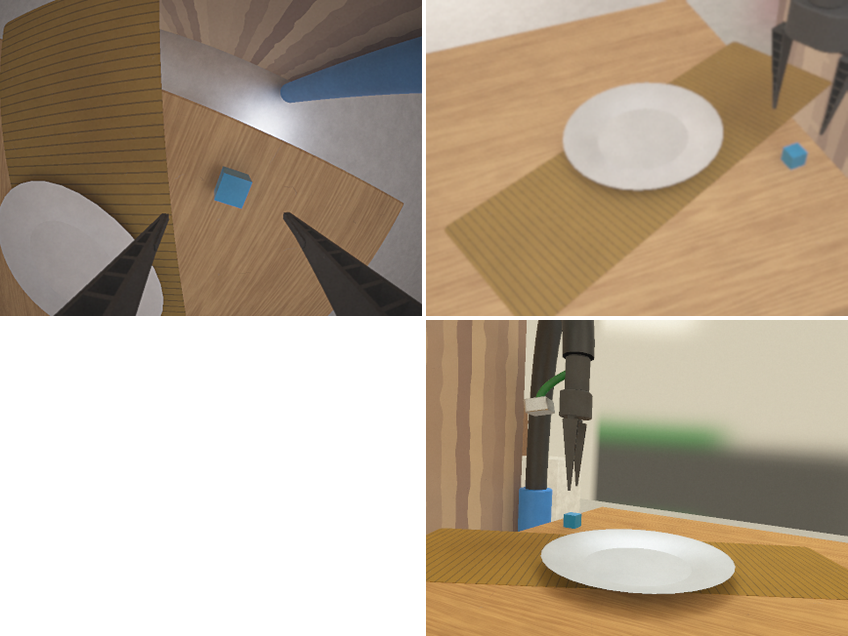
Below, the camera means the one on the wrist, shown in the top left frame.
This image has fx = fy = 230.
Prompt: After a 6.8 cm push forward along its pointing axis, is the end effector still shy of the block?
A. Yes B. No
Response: B

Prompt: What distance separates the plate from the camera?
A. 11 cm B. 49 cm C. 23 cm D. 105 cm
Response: C

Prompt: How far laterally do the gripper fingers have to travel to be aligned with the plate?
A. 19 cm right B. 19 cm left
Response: B

